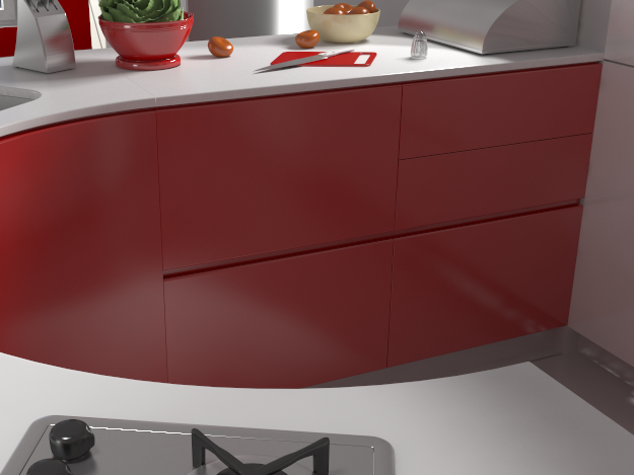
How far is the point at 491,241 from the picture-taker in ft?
7.91

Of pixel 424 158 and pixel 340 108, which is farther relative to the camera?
pixel 424 158

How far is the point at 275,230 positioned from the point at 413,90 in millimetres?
463

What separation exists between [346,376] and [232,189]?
63 cm

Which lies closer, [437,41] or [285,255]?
[285,255]

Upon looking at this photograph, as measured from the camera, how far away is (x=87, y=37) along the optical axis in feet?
21.5

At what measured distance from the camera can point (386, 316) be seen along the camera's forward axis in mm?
2338

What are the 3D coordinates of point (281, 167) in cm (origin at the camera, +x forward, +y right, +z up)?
(204, -8, 16)

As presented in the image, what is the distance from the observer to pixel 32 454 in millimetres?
701

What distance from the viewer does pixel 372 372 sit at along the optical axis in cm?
245

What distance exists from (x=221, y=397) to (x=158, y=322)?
1.27 metres

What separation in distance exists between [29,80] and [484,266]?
1.25 meters

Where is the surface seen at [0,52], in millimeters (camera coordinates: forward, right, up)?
(6301, -2277, 1337)

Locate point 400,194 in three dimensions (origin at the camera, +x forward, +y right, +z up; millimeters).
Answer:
(2220, 202, 105)

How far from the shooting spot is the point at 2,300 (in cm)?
171

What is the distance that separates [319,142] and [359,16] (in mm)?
503

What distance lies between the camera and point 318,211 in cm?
213

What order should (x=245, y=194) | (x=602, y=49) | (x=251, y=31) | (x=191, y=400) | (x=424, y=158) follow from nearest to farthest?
(x=191, y=400), (x=245, y=194), (x=424, y=158), (x=602, y=49), (x=251, y=31)

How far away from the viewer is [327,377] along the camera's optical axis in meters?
2.32

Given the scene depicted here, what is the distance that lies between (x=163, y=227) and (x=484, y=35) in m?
0.96

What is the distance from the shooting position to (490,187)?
92.3 inches

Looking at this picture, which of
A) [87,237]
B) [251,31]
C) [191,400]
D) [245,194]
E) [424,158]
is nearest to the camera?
[191,400]

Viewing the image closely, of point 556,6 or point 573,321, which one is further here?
point 573,321
